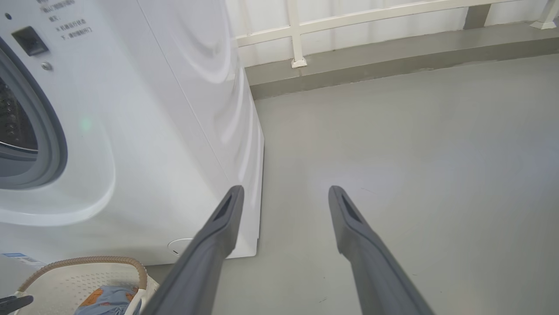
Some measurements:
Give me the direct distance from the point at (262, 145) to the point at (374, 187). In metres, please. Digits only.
0.351
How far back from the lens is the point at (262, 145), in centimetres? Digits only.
69.3
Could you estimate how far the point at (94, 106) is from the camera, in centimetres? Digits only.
20.5
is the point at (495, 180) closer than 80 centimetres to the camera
Yes.
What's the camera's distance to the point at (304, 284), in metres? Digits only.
0.404
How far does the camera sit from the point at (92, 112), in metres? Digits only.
0.214
